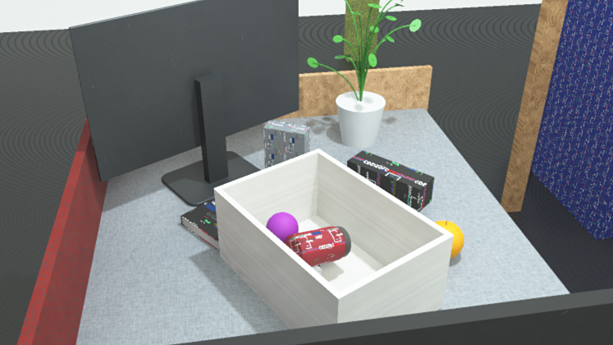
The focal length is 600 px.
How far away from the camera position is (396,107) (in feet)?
6.085

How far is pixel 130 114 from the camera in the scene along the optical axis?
4.231 feet

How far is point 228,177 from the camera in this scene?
150.8cm

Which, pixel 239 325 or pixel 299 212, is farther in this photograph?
pixel 299 212

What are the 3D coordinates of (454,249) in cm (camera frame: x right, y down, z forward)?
(29.7, 15.4, 121.9)

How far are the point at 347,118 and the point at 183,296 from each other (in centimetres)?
67.8

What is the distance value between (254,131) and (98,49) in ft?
2.062

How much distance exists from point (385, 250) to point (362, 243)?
7.2cm

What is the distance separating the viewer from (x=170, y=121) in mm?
1364

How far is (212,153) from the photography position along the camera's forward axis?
1.447m

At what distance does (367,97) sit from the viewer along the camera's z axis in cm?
165.4

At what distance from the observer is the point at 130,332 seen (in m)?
1.086

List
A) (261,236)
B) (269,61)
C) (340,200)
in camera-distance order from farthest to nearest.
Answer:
1. (269,61)
2. (340,200)
3. (261,236)

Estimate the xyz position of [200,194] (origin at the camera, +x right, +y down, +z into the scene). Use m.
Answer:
(-0.254, 0.052, 1.445)

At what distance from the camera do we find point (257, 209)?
1.259m

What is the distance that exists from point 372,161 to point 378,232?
0.292 metres

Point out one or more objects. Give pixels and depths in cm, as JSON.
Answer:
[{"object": "jar", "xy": [320, 245], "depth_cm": 113.4}, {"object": "ball", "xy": [282, 225], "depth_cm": 115.5}, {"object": "box", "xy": [395, 179], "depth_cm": 139.6}, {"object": "monitor", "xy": [189, 83], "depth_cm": 135.5}]

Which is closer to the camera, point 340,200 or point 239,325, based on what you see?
point 239,325
